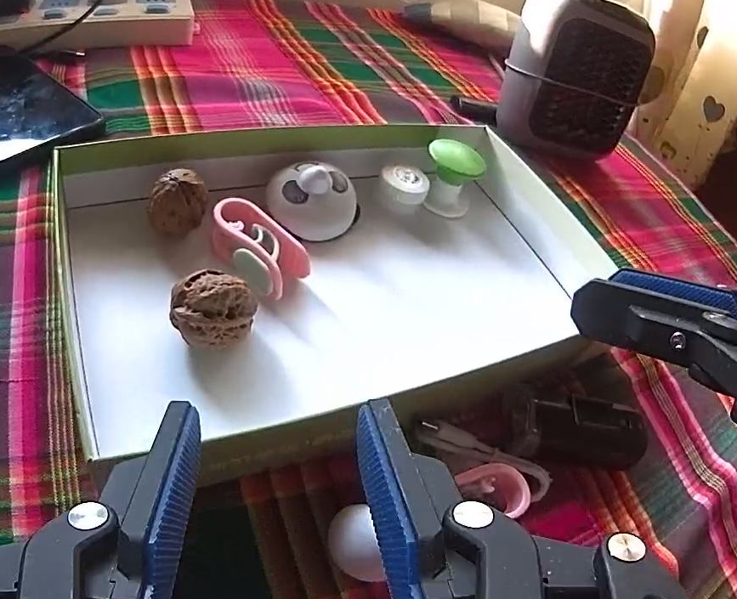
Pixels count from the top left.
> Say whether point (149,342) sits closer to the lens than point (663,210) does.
yes
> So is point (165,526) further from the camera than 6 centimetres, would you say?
yes
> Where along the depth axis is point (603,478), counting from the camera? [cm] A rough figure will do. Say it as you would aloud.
twenty centimetres
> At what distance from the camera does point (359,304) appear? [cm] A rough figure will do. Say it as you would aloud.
twenty-two centimetres
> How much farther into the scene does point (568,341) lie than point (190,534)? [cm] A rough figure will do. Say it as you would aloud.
five centimetres
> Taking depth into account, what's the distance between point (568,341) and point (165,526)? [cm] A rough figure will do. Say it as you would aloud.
seventeen centimetres
